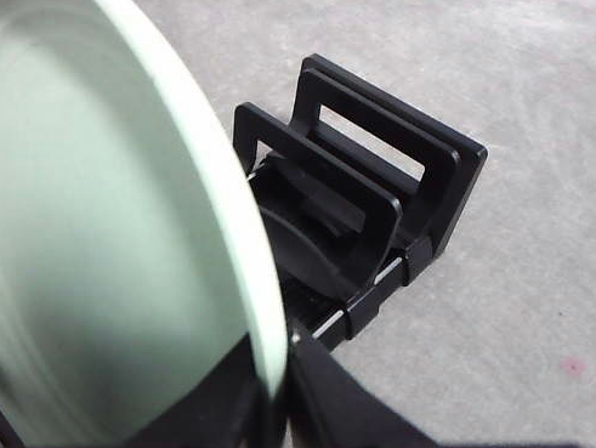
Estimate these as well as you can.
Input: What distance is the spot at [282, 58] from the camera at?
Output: Roughly 0.466 m from the viewpoint.
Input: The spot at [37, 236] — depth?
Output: The depth is 0.170 m.
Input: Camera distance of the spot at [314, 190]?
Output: Approximately 0.314 m.
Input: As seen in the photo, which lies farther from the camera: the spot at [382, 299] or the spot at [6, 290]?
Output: The spot at [382, 299] lies farther out.
